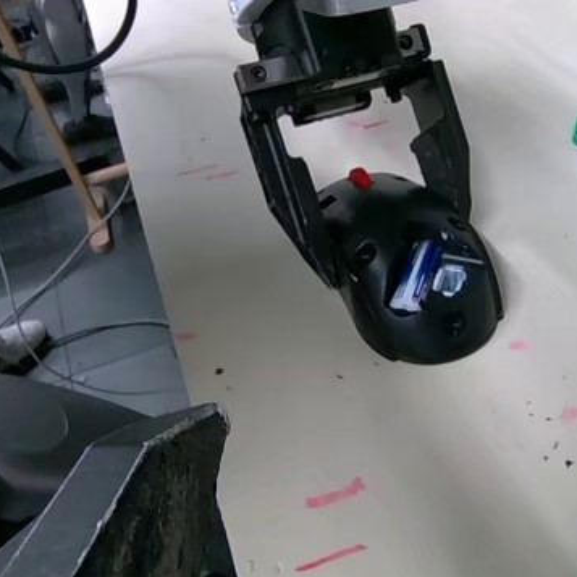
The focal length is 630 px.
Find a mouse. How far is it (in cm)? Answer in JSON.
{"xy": [416, 273], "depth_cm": 23.8}
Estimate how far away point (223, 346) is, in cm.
25.4
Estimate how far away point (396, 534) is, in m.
0.199
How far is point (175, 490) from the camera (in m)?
0.080
